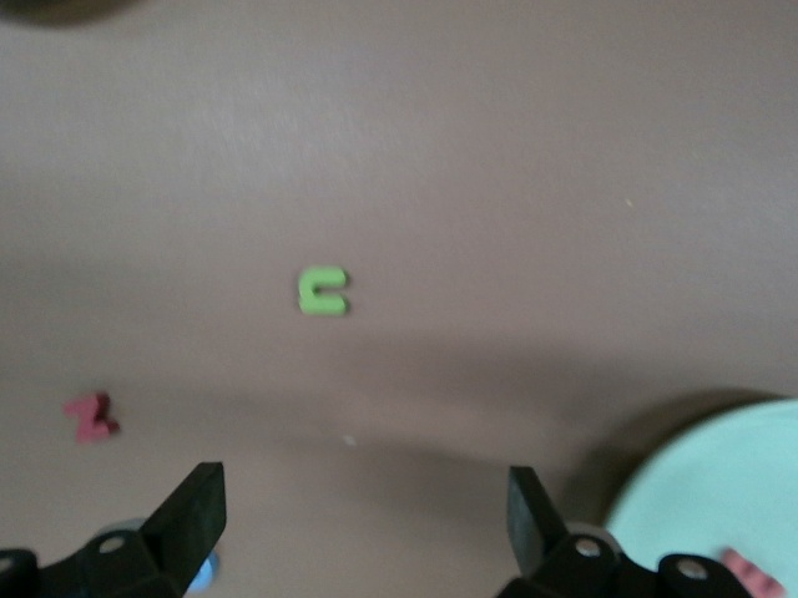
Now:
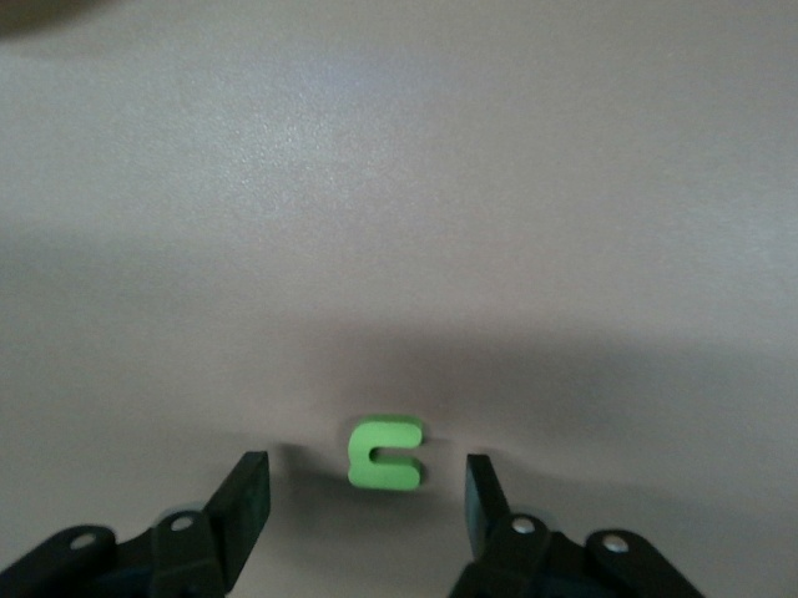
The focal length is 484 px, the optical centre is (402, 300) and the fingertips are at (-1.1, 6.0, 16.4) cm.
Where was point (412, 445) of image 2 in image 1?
[338, 283]
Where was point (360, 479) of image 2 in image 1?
[306, 304]
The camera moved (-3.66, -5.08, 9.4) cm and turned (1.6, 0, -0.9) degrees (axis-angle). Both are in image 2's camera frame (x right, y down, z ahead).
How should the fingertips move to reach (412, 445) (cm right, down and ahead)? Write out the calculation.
In image 1: (338, 283)
Lens distortion: small
With the camera's turn undone = (338, 283) rotated by (-1.6, 0, 0.9) degrees = (338, 296)
Parallax in y = 296 - 445 = -149 px
Pixels from centre = 296 - 300 = -4 px
Depth = (focal length · move down - pixels from centre · move ahead) / parallax = (484 · (-5.08) - (-4) · 9.4) / (-149) = (-2458.72 - (-37.6)) / (-149) = -2421.12 / (-149) = 16.2 cm
Right of the camera = (x - centre x) · depth / focal length = (412 - 402) · 16.2 / 484 = 0.3 cm
Down from the camera = (y - centre y) · depth / focal length = (445 - 300) · 16.2 / 484 = 4.9 cm
Offset = (right, down, depth) - fingertips = (0.3, 4.9, 16.2) - (-1.1, 6.0, 16.4) = (1.4, -1.1, -0.2) cm
Is that point where the fingertips would close? maybe
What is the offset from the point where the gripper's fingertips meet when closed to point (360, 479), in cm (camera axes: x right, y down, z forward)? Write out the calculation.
In image 1: (306, 304)
Lens distortion: small
With the camera's turn undone = (306, 304) rotated by (-1.6, 0, 0.9) degrees = (306, 316)
Parallax in y = 316 - 479 = -163 px
Pixels from centre = 316 - 300 = 16 px
Depth = (focal length · move down - pixels from centre · move ahead) / parallax = (484 · (-5.08) - 16 · 9.4) / (-163) = (-2458.72 - 150.4) / (-163) = -2609.12 / (-163) = 16.0 cm
Right of the camera = (x - centre x) · depth / focal length = (360 - 402) · 16.0 / 484 = -1.4 cm
Down from the camera = (y - centre y) · depth / focal length = (479 - 300) · 16.0 / 484 = 5.9 cm
Offset = (right, down, depth) - fingertips = (-1.4, 5.9, 16.0) - (-1.1, 6.0, 16.4) = (-0.3, -0.1, -0.4) cm
Is that point where the fingertips would close? yes
